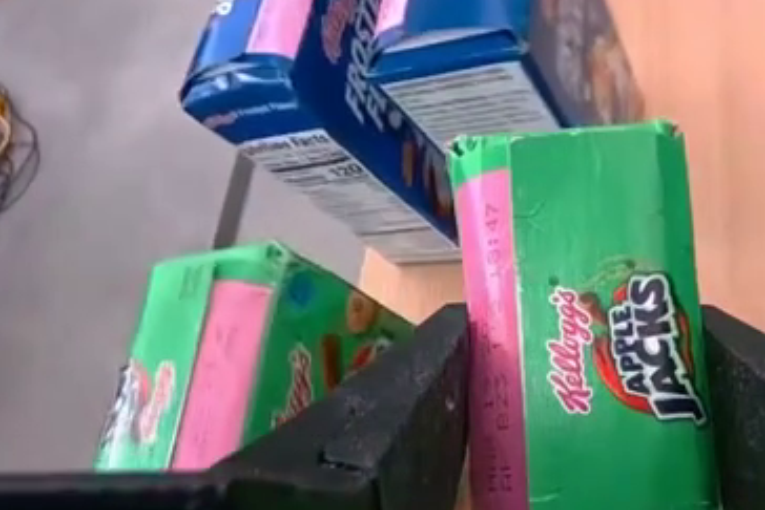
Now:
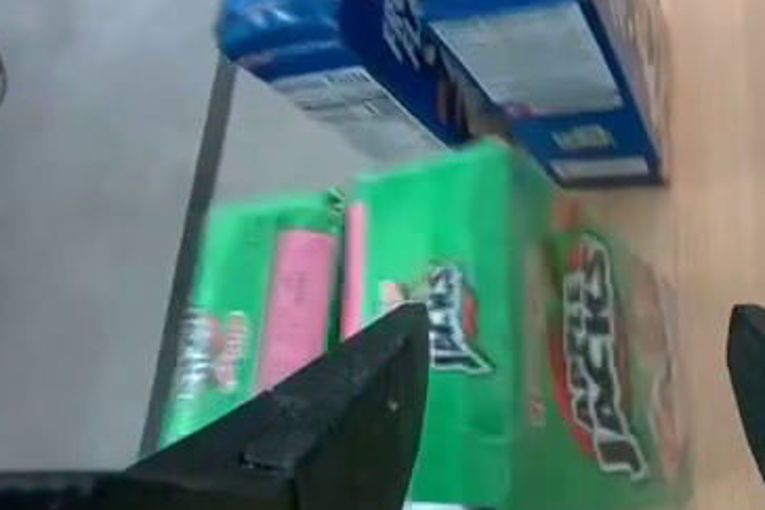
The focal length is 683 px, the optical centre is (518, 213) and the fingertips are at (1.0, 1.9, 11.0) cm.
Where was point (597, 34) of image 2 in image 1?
[543, 93]
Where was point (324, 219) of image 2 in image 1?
[263, 271]
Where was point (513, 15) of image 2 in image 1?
[461, 76]
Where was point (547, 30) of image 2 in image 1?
[494, 90]
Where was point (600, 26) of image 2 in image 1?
[544, 85]
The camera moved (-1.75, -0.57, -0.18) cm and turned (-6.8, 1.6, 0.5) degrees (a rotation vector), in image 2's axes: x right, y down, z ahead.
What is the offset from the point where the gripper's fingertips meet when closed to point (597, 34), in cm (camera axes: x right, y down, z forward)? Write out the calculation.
Match in image 1: (543, 93)
Lens distortion: small
With the camera's turn undone = (543, 93) rotated by (6.8, -1.6, -0.5) degrees = (523, 7)
Disparity in x = 523 − 597 = -74 px
Pixels from centre = 523 − 518 = 5 px
Depth = (focal length × move right − pixels from centre × move ahead) / disparity = (683 × (-1.75) − 5 × (-0.18)) / (-74) = (-1195.25 − (-0.9)) / (-74) = -1194.35 / (-74) = 16.1 cm
Right of the camera = (x − centre x) × depth / focal length = (597 − 518) × 16.1 / 683 = 1.9 cm
Down from the camera = (y − centre y) × depth / focal length = (34 − 213) × 16.1 / 683 = -4.2 cm
From the fingertips = (right, down, depth) − fingertips = (1.9, -4.2, 16.1) − (1.0, 1.9, 11.0) = (0.9, -6.1, 5.1) cm
Would the fingertips close on that exact spot? no
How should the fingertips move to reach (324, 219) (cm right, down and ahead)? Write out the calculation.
Match in image 1: (263, 271)
Lens distortion: small
With the camera's turn undone = (263, 271) rotated by (6.8, -1.6, -0.5) degrees = (242, 192)
Disparity in x = 242 − 324 = -82 px
Pixels from centre = 242 − 518 = -276 px
Depth = (focal length × move right − pixels from centre × move ahead) / disparity = (683 × (-1.75) − (-276) × (-0.18)) / (-82) = (-1195.25 − 49.68) / (-82) = -1244.93 / (-82) = 15.2 cm
Right of the camera = (x − centre x) × depth / focal length = (324 − 518) × 15.2 / 683 = -4.3 cm
Down from the camera = (y − centre y) × depth / focal length = (219 − 213) × 15.2 / 683 = 0.1 cm
From the fingertips = (right, down, depth) − fingertips = (-4.3, 0.1, 15.2) − (1.0, 1.9, 11.0) = (-5.3, -1.8, 4.2) cm
Would the fingertips close on that exact spot? no
